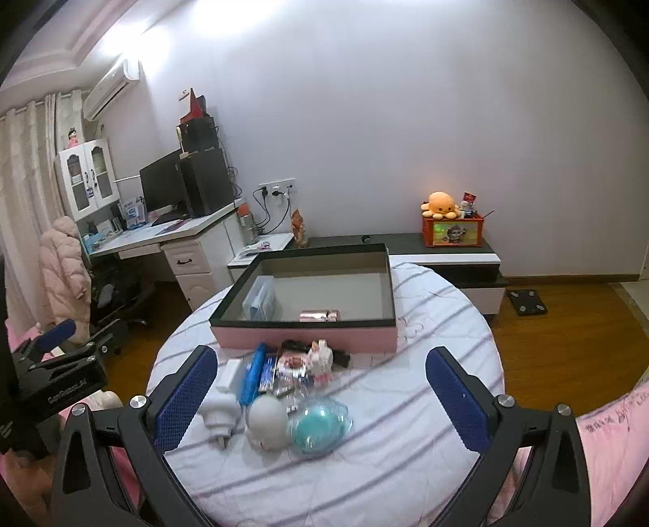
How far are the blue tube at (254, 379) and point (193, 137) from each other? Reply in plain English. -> The segment joining the blue tube at (254, 379) and point (193, 137) has a length of 138.3 cm.
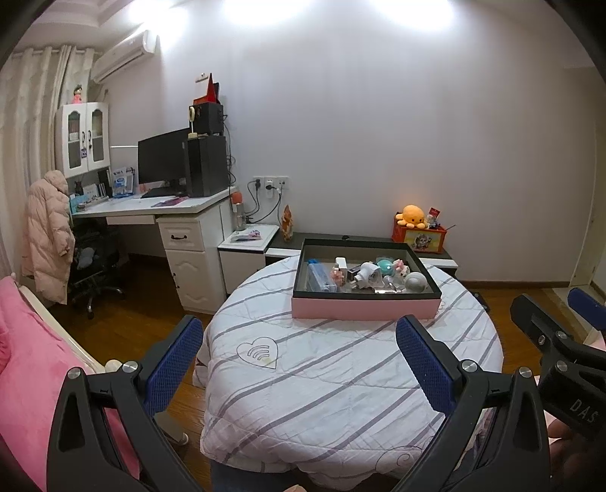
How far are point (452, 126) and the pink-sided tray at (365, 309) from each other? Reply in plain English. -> The segment joining point (452, 126) and the pink-sided tray at (365, 309) has a length of 154.3 cm.
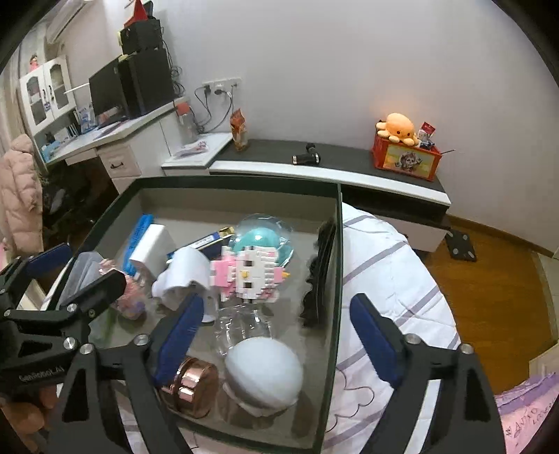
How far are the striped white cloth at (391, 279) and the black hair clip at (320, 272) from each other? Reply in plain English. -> The segment joining the striped white cloth at (391, 279) and the black hair clip at (320, 272) has a length of 8.0 cm.
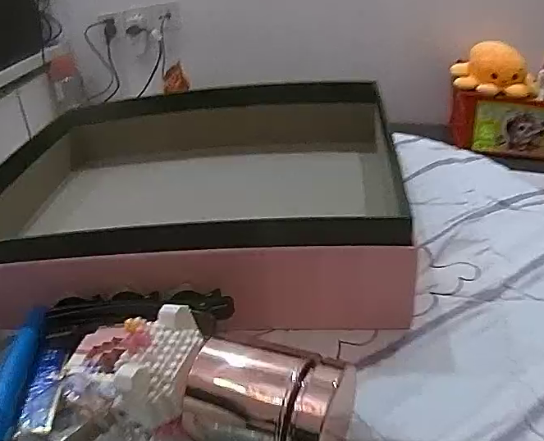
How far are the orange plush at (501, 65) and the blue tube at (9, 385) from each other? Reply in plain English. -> The segment joining the orange plush at (501, 65) and the blue tube at (9, 385) has a length of 117.9 cm.
